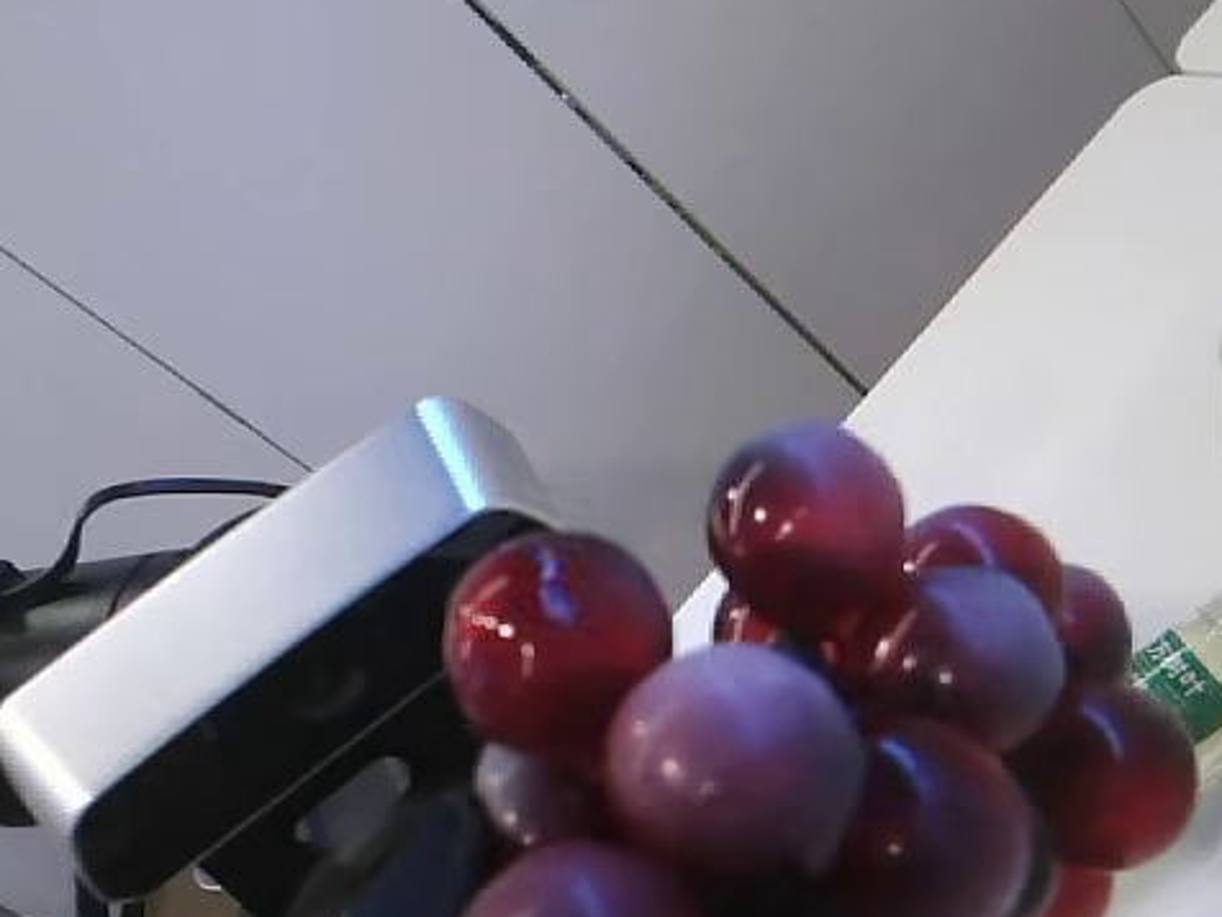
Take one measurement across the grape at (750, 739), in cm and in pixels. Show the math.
Physical size ≈ 1.8 cm
Opposite edges: (682, 866), (793, 660)
Size in the image = √((793 - 682)² + (866 - 660)²) = 234 px
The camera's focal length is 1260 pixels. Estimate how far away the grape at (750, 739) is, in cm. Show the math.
Distance from the camera = focal length · physical size / size in the image = 1260 · 1.8 / 234 = 9.7 cm
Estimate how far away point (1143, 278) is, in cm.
70.4
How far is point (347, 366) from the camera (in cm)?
120.8
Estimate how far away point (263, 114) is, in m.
1.086
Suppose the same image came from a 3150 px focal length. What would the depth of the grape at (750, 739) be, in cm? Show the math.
Distance from the camera = focal length · physical size / size in the image = 3150 · 1.8 / 234 = 24.2 cm
